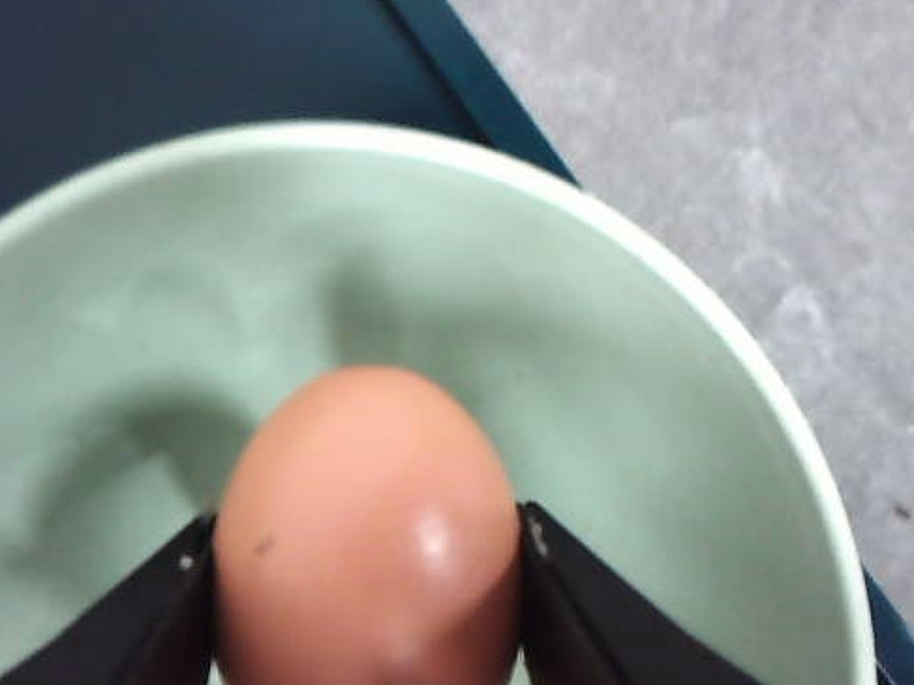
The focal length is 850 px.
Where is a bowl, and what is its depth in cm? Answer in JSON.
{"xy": [60, 396], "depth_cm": 13.2}
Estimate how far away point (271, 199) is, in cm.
11.7
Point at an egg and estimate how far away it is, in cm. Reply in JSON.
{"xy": [365, 537], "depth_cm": 10.1}
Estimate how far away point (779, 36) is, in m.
0.185
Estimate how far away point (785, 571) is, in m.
0.113
